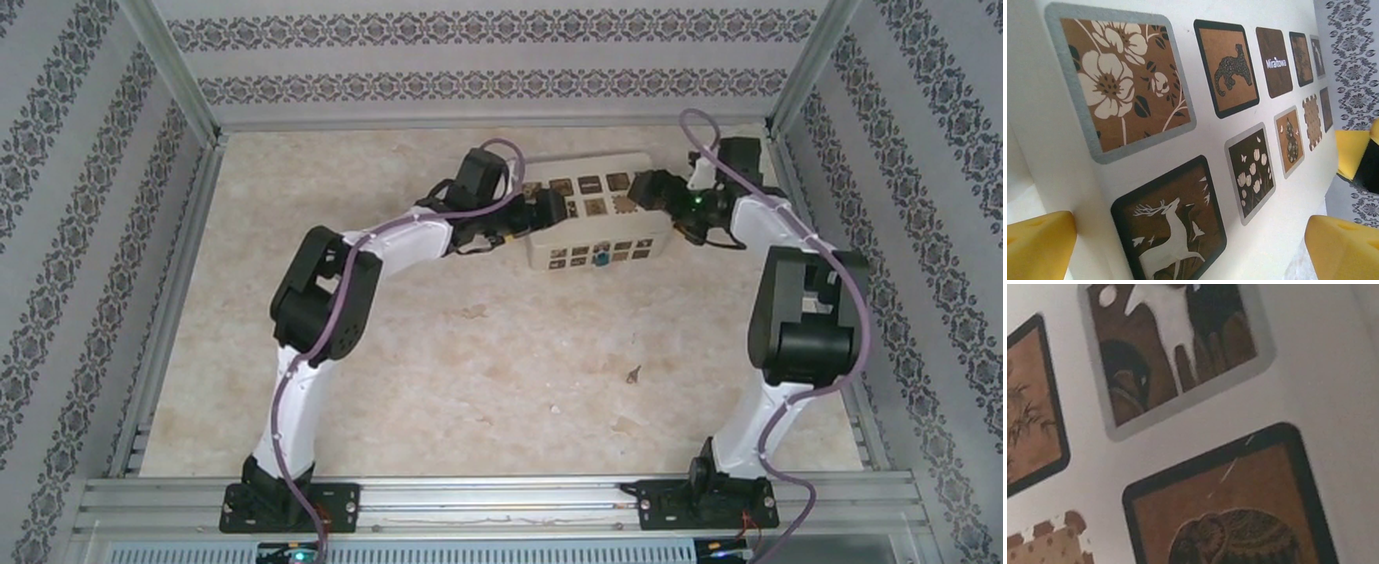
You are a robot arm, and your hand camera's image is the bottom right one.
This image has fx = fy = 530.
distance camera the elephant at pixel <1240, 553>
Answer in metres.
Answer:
~0.098 m.
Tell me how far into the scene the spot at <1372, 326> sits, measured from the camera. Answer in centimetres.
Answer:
~17.1 cm.
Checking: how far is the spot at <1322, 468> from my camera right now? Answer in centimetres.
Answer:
~9.3 cm.
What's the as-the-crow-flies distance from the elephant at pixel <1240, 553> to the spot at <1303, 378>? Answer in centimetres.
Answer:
~3.5 cm.
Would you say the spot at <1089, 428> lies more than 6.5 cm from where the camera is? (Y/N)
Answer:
Y.
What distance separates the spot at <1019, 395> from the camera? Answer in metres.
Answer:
~0.139 m.
